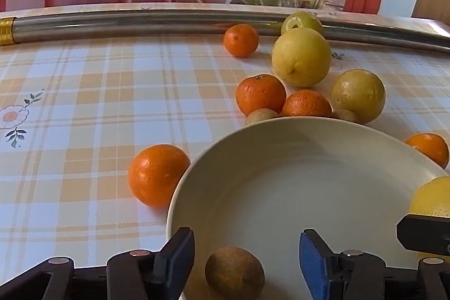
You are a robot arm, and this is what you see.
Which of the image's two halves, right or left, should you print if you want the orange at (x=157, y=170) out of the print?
Right
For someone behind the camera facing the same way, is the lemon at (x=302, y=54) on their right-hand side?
Yes
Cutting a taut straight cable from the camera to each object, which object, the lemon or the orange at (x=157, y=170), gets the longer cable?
The lemon
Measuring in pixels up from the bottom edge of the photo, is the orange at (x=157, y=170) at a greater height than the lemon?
No
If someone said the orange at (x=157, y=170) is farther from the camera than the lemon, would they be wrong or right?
Wrong
